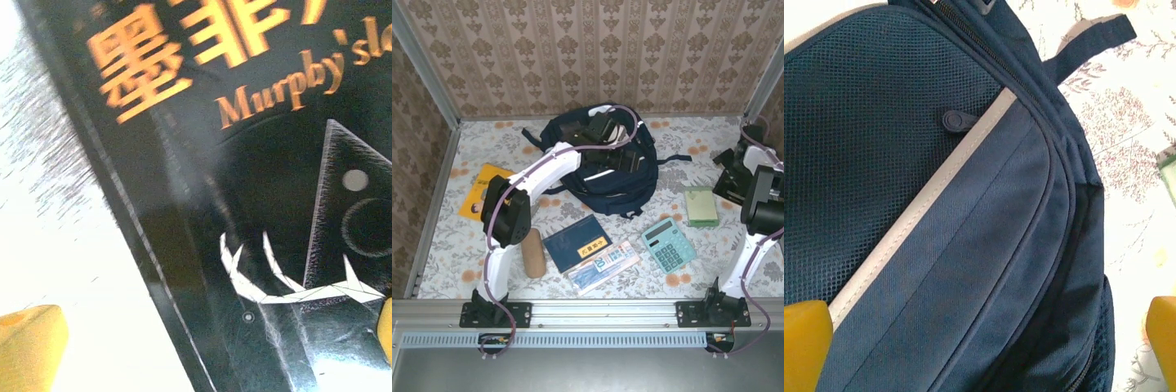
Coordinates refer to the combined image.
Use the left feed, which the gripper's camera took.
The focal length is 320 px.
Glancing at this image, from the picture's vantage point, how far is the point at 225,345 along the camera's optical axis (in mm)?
114

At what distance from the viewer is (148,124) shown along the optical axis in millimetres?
109

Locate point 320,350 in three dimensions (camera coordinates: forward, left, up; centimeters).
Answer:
(10.4, -4.2, -5.2)

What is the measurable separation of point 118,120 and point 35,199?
5.0 cm

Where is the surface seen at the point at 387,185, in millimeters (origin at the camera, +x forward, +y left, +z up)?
(89, -56, 3)

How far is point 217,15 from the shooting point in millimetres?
95

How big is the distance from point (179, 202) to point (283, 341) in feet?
0.195

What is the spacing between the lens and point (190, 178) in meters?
0.107

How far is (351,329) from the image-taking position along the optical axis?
0.099 metres

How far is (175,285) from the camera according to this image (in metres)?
0.115

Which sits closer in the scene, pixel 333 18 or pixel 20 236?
pixel 333 18

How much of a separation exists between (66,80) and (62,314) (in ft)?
0.263

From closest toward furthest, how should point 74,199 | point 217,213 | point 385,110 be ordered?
point 385,110, point 217,213, point 74,199

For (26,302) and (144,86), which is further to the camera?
(26,302)

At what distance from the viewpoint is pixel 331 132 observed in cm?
9.1

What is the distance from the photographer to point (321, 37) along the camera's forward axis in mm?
87
